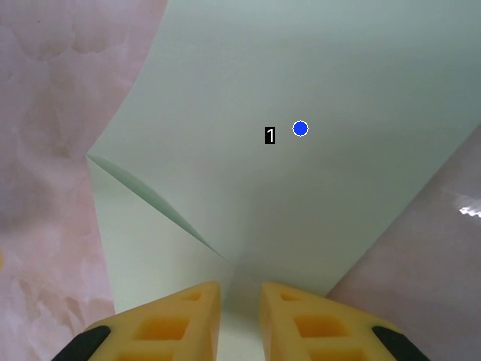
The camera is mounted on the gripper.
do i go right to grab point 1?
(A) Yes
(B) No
A
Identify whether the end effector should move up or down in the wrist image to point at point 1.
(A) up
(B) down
A
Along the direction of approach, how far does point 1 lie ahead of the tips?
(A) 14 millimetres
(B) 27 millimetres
A
